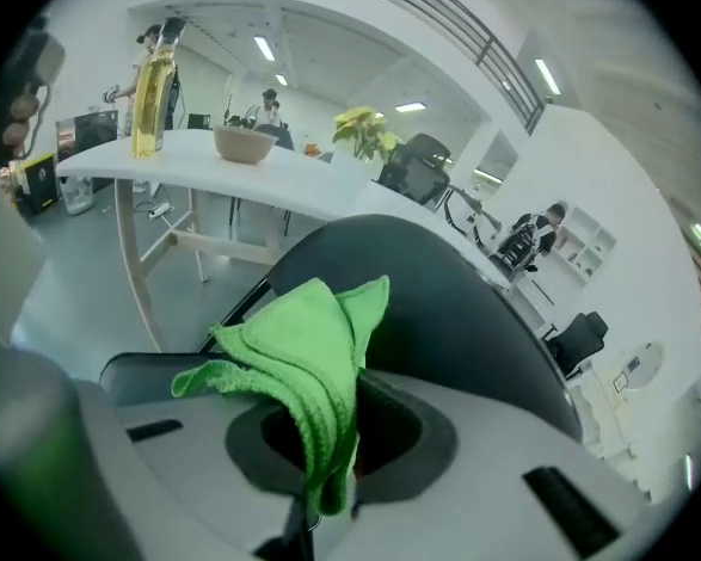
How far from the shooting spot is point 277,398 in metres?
0.09

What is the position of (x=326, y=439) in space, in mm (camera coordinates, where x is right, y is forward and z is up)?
(-15, 94, -104)

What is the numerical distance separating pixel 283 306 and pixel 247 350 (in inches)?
1.44

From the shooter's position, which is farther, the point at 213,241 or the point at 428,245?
the point at 213,241

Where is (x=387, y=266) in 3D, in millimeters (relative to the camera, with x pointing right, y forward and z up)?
(31, 147, 11)

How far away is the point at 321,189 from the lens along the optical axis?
0.28 metres

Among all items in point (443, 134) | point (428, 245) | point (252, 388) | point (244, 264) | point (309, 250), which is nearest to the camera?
point (252, 388)

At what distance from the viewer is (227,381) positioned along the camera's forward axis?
0.09 m

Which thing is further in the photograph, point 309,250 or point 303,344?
point 309,250

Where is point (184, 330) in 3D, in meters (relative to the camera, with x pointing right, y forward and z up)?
(-0.752, 0.621, -0.227)

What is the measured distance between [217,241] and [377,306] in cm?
60.2

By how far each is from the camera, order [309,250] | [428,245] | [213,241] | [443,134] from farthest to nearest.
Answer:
[443,134], [213,241], [309,250], [428,245]

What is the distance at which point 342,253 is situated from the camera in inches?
7.10

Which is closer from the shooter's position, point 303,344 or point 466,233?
point 303,344

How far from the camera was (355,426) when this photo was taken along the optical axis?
0.314ft

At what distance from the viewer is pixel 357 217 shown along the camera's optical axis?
18.9 cm

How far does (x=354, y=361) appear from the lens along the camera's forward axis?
0.10 meters

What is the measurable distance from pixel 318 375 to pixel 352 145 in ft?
0.99

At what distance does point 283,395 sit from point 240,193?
0.677 ft

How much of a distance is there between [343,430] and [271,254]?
21.96 inches

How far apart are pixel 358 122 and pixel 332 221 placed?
0.556 feet

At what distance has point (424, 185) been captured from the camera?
1121mm

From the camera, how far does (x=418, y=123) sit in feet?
11.77
